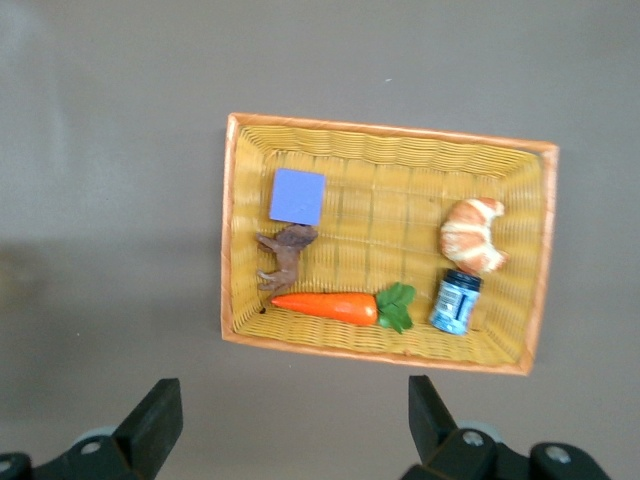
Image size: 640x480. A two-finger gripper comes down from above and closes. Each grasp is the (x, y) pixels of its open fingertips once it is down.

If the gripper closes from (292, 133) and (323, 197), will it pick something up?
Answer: No

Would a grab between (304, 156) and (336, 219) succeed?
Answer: No

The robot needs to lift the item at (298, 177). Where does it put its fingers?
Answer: [[267, 193], [331, 201]]

